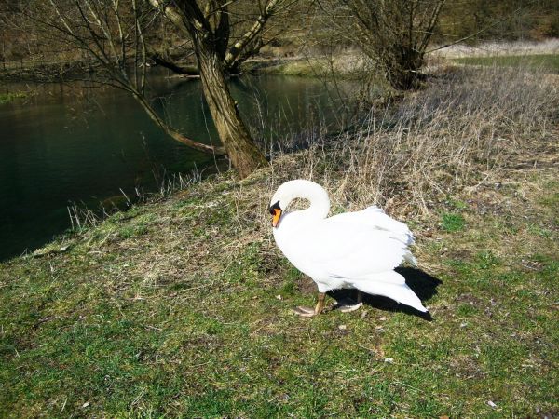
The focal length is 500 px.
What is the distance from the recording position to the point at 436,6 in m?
17.4

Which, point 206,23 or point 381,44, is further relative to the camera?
point 381,44

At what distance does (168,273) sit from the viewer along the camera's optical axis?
602cm

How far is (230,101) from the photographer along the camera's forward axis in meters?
9.63

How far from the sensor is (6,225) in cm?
1189

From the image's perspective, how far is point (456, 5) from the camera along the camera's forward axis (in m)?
19.4

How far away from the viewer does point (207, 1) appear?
1105cm

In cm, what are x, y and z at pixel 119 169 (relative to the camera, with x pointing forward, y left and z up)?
(1514, 486, 121)

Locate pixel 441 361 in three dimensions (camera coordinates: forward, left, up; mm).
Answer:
(4137, -1344, -1267)

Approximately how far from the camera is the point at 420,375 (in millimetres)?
3992

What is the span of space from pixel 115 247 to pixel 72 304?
1586mm

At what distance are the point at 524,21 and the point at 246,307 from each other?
19.3 metres

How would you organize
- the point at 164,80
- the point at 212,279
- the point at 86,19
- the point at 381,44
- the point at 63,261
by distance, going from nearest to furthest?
the point at 212,279 < the point at 63,261 < the point at 86,19 < the point at 381,44 < the point at 164,80

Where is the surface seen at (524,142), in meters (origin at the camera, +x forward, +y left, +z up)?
(10.19, -5.03, 1.36)

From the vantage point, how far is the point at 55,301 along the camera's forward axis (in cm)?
573

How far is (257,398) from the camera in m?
3.87

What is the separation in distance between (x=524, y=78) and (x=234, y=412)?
493 inches

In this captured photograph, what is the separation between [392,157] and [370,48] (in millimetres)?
8893

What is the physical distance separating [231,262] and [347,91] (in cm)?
1186

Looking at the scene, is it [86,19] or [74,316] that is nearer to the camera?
[74,316]

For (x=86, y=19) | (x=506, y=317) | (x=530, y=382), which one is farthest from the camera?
(x=86, y=19)

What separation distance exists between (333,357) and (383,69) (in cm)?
1342

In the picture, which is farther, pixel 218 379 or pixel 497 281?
pixel 497 281
